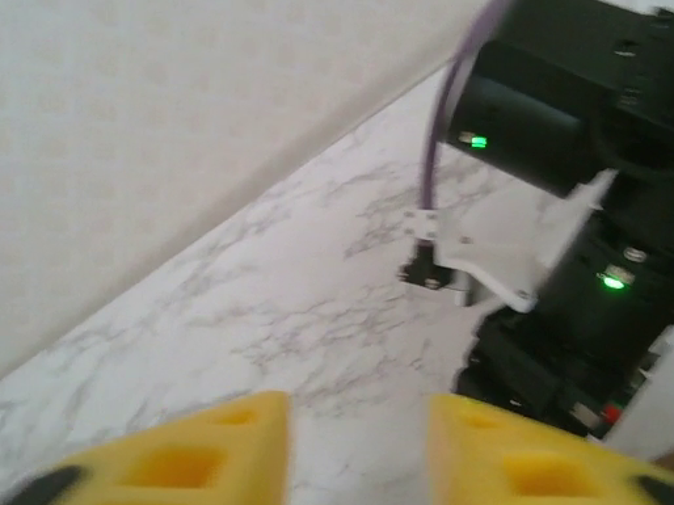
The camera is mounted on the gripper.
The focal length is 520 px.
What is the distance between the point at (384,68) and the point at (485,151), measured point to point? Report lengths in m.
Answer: 0.491 metres
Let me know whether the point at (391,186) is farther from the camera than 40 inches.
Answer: No
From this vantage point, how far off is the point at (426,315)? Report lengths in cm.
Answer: 47.0 centimetres
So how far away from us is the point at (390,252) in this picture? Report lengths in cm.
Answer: 52.7 centimetres
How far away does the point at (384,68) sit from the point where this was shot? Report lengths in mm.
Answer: 655 millimetres
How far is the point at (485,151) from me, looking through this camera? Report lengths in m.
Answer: 0.204 metres
